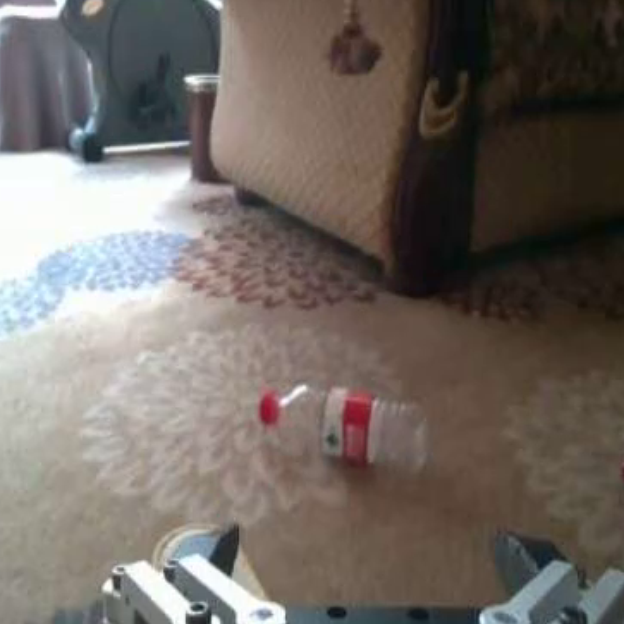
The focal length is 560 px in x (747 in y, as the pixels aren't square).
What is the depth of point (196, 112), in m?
1.838
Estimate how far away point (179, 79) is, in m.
2.426
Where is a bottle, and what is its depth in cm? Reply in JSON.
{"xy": [361, 430], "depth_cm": 66.2}
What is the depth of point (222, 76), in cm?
158.2
